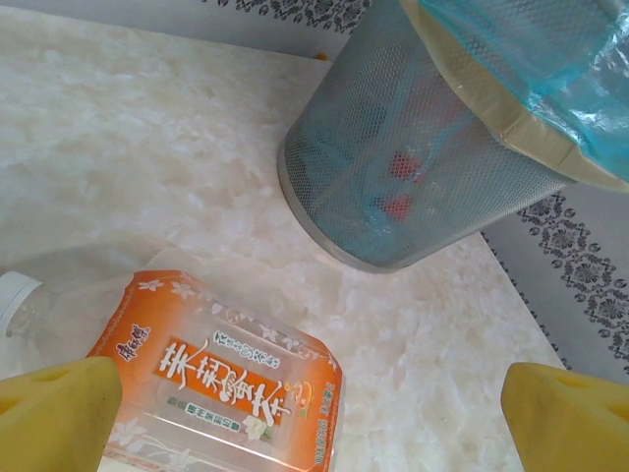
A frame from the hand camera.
Operator: how far away is the point at (202, 188) from the camera in this shot
(A) 50.8 inches
(B) 7.3 inches
(C) 13.9 inches
(D) 26.6 inches
Robot: (C)
Operator: Straight-line distance, the point at (96, 423) to the bin seen at (413, 167)?
(A) 85.5 inches
(B) 21.7 inches
(C) 11.0 inches
(D) 43.1 inches
Robot: (C)
Operator: Measure how far the point at (192, 142) and the point at (202, 188) are from each other.
(A) 13.3 inches
(B) 2.1 inches
(C) 3.9 inches
(D) 7.2 inches
Robot: (B)
Operator: Need to know the nearer one: the point at (96, 423) or the bin seen at (413, 167).
(A) the bin seen at (413, 167)
(B) the point at (96, 423)
Robot: (B)
